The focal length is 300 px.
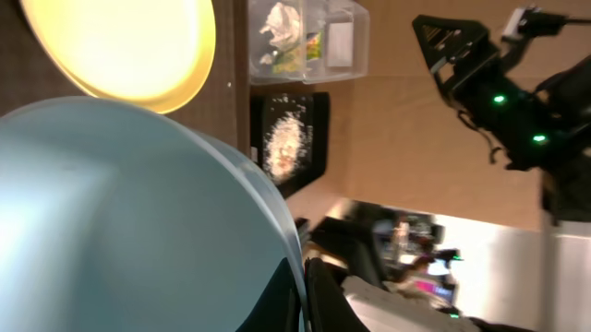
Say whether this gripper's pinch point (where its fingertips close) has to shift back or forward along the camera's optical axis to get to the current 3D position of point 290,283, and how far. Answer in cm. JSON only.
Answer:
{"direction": "back", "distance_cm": 2.1}

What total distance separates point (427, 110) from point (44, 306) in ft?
2.92

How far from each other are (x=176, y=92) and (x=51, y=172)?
0.755 feet

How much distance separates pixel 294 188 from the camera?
24.28 inches

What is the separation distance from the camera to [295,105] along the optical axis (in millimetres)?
588

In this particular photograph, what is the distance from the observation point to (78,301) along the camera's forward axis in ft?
0.42

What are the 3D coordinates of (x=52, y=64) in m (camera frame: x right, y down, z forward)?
(-0.192, -0.080, 0.232)

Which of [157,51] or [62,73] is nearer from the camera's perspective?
[62,73]

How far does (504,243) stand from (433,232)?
0.65 m

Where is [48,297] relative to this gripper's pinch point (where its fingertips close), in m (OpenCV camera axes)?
(-0.101, 0.020, 0.026)

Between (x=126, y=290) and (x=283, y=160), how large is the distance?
44.8 centimetres

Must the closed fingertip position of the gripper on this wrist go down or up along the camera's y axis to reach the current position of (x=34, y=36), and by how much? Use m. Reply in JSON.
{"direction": "up", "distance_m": 0.131}

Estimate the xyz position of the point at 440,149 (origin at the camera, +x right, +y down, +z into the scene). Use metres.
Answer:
(0.410, -0.048, 0.856)

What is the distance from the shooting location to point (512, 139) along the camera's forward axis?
32.3 centimetres

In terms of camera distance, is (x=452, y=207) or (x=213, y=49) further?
(x=452, y=207)

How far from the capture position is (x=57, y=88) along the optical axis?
0.782ft

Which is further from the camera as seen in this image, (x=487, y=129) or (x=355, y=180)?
(x=355, y=180)

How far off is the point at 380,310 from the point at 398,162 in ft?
1.88

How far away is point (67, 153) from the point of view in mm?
113

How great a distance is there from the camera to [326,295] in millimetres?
67

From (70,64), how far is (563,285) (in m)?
0.53

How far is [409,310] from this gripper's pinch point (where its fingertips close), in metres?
0.41

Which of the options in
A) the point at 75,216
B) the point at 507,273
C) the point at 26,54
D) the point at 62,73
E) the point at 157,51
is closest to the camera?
the point at 75,216

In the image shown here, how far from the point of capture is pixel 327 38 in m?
0.65

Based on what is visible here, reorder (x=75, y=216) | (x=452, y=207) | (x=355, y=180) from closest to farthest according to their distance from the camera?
(x=75, y=216) → (x=452, y=207) → (x=355, y=180)

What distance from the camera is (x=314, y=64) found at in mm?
550

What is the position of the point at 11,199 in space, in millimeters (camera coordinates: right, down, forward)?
(-106, 12, 110)
